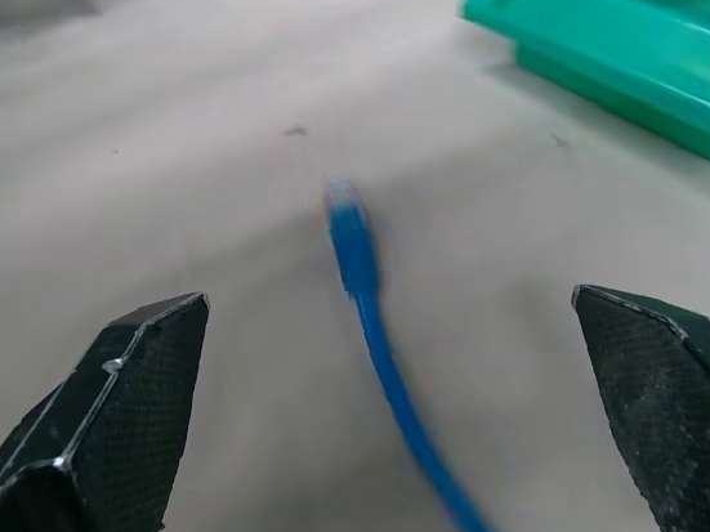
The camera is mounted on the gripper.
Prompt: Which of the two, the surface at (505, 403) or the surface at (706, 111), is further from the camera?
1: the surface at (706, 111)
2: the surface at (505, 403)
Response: 1

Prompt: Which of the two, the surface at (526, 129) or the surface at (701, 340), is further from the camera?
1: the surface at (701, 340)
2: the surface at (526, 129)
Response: 2

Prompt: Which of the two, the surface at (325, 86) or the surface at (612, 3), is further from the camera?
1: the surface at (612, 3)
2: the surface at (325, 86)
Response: 2

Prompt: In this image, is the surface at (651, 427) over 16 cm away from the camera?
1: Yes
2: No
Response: 2

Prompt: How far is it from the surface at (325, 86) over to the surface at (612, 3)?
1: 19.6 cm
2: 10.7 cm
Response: 2

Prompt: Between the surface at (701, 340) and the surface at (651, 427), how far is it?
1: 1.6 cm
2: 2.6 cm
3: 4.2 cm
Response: 1

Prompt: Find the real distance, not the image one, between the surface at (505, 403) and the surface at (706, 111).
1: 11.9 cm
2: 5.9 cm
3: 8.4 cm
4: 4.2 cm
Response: 1

